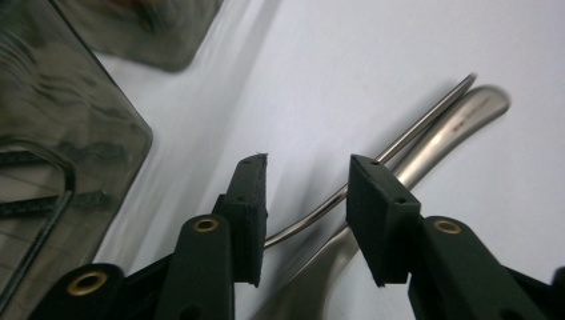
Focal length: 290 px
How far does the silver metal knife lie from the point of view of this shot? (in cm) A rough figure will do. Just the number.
10
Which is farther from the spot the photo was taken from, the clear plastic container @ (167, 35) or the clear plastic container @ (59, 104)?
clear plastic container @ (167, 35)
